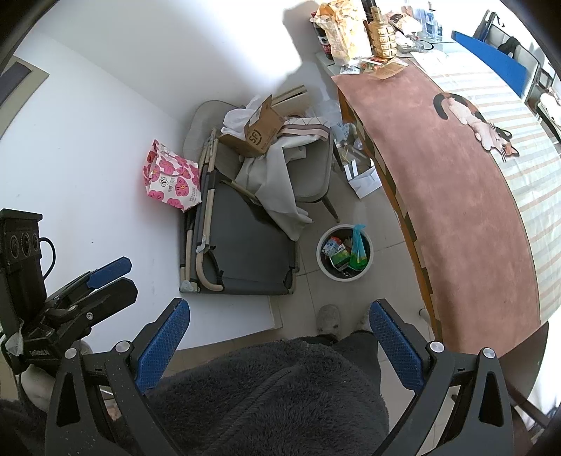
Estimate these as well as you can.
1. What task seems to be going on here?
It isn't clear from this one picture, as the gripper is open and isn't holding anything.
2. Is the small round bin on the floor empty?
No, there are things inside the bin.
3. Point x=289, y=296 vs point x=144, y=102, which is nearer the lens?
point x=144, y=102
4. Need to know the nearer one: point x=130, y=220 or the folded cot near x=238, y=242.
point x=130, y=220
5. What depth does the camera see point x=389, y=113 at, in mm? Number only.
478
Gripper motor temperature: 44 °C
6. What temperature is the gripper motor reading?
The gripper motor is reading 44 °C.
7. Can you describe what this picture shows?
A wide, fisheye view looks down on a room with a bed or table covered by a brown mat and striped cloth, a chair piled with cloth and a cardboard box, a folded black frame against the wall, a small bin on the tiled floor, and black and blue gripper parts in front of a person in dark clothes.
